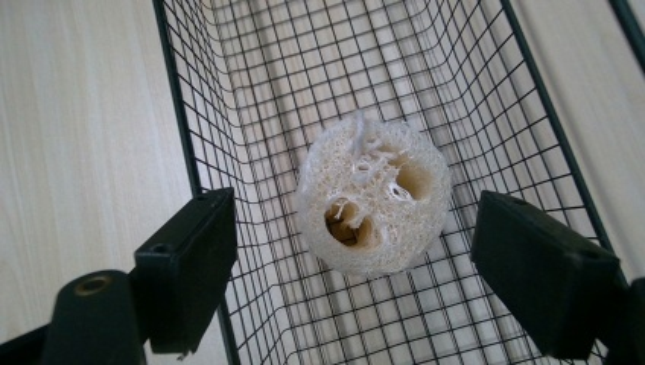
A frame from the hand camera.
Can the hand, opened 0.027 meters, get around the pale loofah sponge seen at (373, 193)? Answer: No.
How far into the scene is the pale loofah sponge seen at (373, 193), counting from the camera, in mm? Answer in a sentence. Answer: From where the picture was taken, the pale loofah sponge seen at (373, 193) is about 125 millimeters away.
